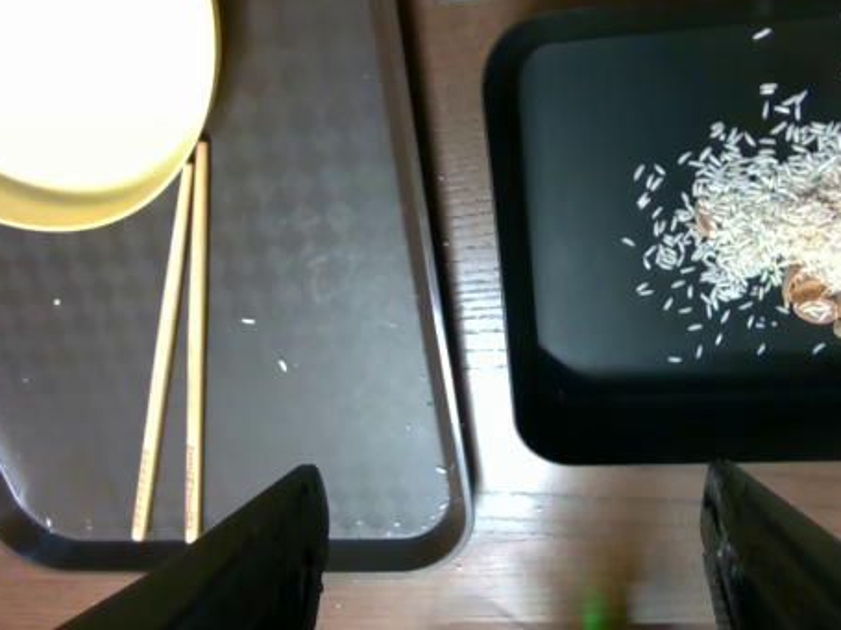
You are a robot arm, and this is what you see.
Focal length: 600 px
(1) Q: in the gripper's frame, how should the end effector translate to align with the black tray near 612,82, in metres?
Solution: Right by 0.04m; up by 0.05m
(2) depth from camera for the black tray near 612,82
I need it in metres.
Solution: Approx. 0.24m
